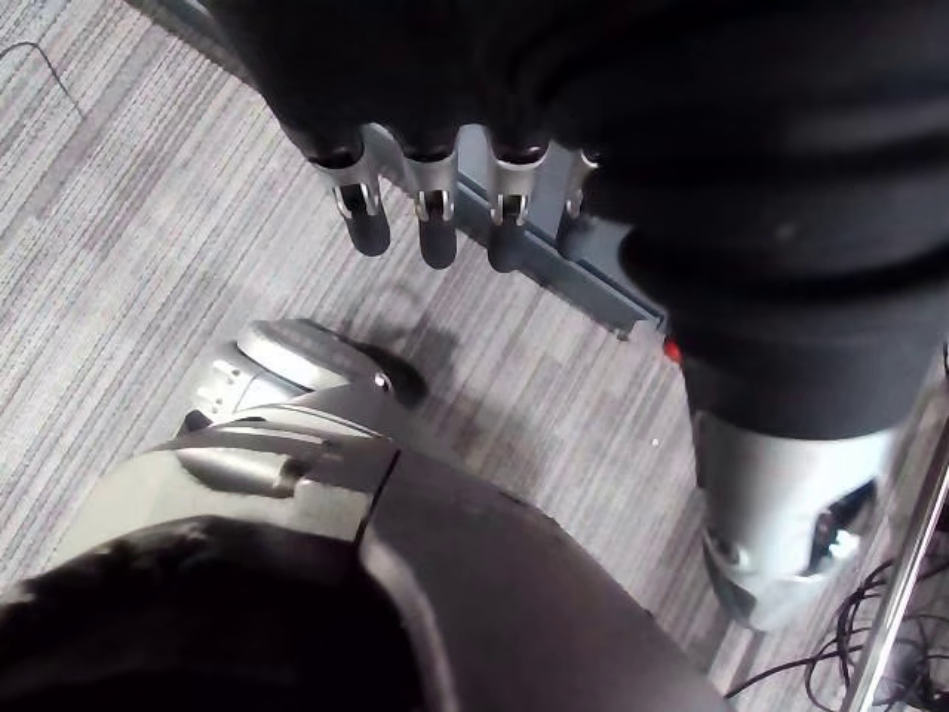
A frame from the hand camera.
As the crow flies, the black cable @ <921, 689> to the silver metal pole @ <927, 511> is forty centimetres.
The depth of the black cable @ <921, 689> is seventy-four centimetres.
